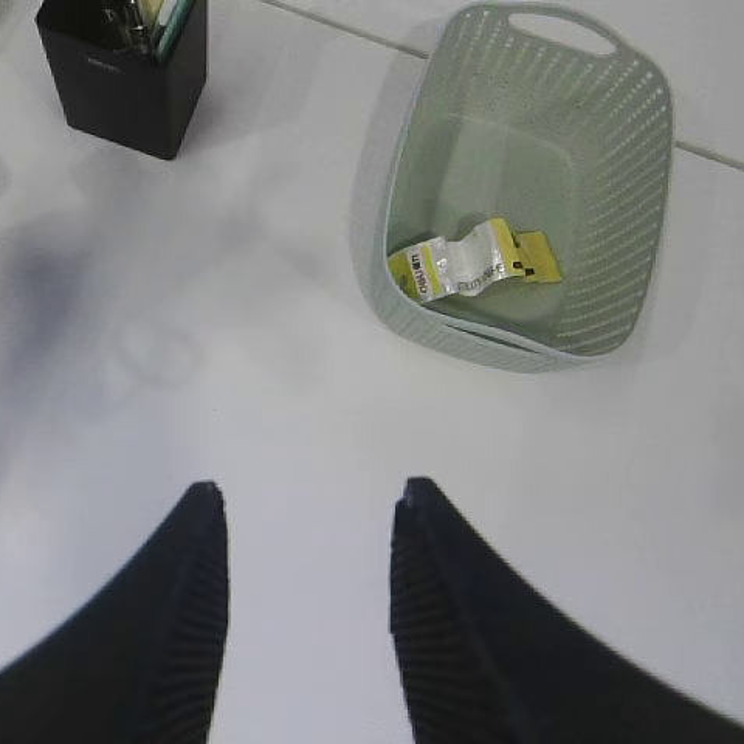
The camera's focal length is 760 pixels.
The side offset from the fingertips to the pen holder seen at (130, 99) works out to 10cm to the left.
The pen holder seen at (130, 99) lies at roughly 45cm from the camera.
The TCP, moving up or down in the tool frame to center on the pen holder seen at (130, 99), needs to go 2cm up.
